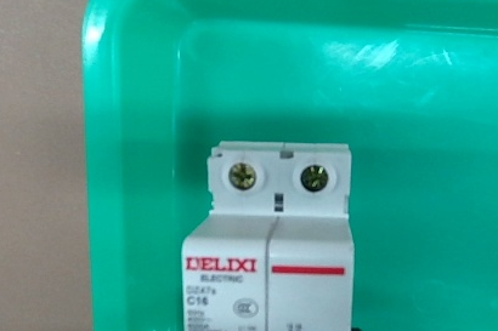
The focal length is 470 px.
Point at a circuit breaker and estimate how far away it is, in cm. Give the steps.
Location: (267, 261)
Edge pixels: (184, 295), (351, 298)
Span in the image = √((351 − 184)² + (298 − 295)²) = 167 px
Real span ≈ 3.4 cm
Depth = focal length × real span / span in the image = 470 × 3.4 / 167 = 9.6 cm
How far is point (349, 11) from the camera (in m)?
0.172
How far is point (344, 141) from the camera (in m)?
0.190
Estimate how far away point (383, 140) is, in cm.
18.8
